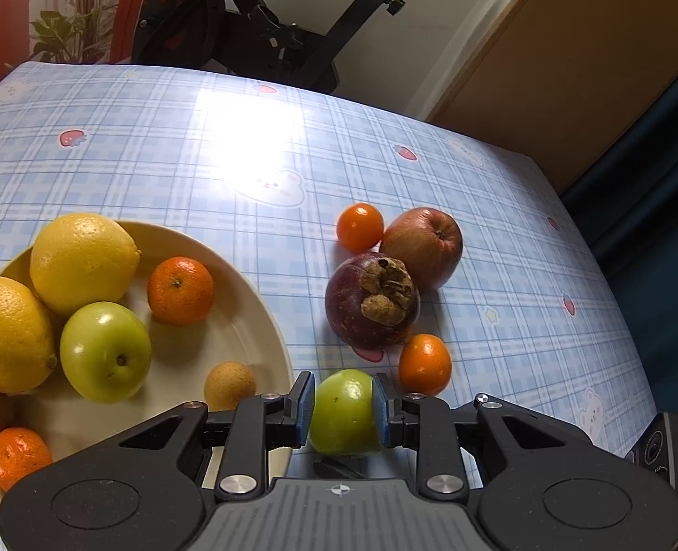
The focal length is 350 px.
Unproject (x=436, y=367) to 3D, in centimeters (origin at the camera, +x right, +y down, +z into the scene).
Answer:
(6.0, 5.6, 20.4)

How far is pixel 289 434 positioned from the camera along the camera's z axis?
0.094 meters

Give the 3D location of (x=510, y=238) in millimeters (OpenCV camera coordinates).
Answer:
(200, -46, 376)

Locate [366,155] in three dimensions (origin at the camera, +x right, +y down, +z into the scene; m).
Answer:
(0.028, -0.125, 0.349)

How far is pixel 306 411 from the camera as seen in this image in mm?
112

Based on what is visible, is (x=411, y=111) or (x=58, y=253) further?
(x=411, y=111)

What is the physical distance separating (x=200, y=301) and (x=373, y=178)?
22.0 centimetres

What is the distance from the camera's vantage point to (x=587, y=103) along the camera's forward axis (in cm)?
46.6

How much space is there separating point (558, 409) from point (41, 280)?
1.309ft

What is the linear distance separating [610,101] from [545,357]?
0.523 metres

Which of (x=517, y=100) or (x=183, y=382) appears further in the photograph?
(x=517, y=100)

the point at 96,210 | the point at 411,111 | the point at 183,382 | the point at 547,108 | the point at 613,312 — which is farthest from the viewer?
the point at 411,111

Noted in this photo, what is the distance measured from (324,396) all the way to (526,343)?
233mm

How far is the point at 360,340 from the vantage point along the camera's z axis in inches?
7.75

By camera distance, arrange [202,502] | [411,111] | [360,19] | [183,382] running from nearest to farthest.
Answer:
[202,502] → [183,382] → [360,19] → [411,111]

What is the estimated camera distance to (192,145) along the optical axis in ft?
0.875

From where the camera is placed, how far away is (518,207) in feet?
1.418

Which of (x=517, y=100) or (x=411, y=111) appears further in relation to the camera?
(x=411, y=111)

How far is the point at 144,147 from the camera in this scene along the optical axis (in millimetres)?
247

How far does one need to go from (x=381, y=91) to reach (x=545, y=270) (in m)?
1.012

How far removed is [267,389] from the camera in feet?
0.566

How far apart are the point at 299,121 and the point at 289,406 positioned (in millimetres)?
312

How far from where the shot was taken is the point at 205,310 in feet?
0.578
